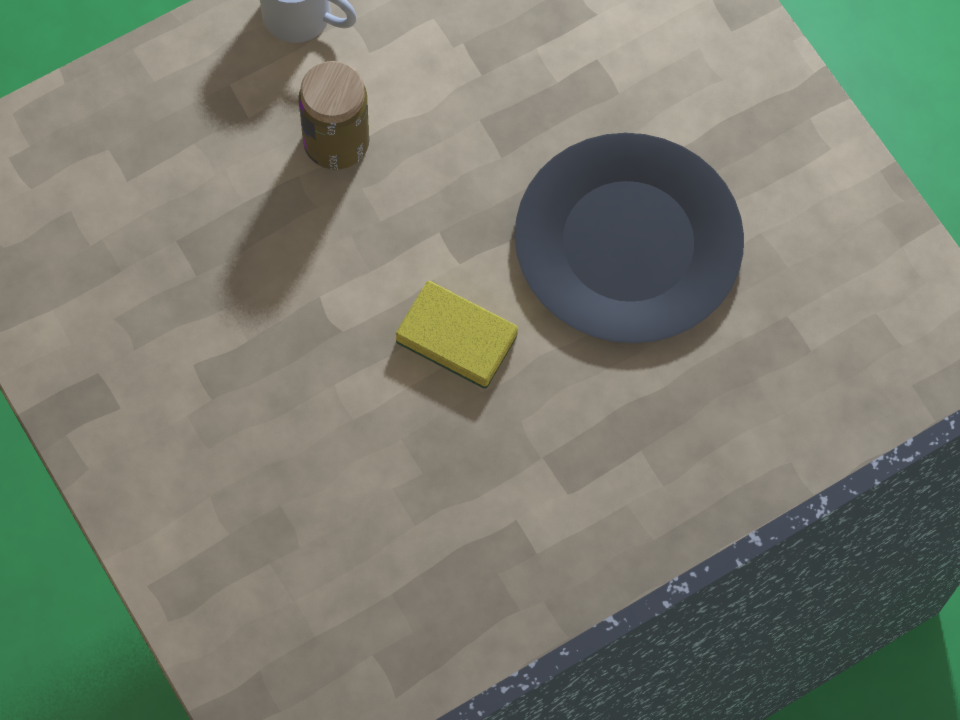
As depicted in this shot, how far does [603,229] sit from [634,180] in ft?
0.210

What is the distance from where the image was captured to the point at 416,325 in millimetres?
2469

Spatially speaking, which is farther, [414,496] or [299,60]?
[299,60]

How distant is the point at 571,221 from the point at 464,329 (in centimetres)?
16.9

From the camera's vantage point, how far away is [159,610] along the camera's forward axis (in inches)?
93.91

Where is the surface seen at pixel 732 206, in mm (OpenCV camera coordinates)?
(256, -156, 2533)

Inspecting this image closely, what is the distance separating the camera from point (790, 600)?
2.481 meters

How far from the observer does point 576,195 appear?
2544 mm

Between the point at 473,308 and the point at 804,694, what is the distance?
0.926 meters

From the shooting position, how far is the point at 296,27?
2577mm

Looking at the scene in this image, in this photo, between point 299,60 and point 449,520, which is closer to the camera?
point 449,520

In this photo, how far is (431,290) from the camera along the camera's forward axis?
248.3 cm

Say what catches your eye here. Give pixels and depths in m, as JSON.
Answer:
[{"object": "sponge", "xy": [456, 334], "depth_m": 2.467}]

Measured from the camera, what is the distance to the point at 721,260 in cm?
251.4

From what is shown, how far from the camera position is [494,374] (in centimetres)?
247.4

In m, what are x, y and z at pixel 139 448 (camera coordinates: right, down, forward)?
(-0.333, 0.087, 2.443)

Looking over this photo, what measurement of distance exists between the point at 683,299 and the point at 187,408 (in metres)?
0.506
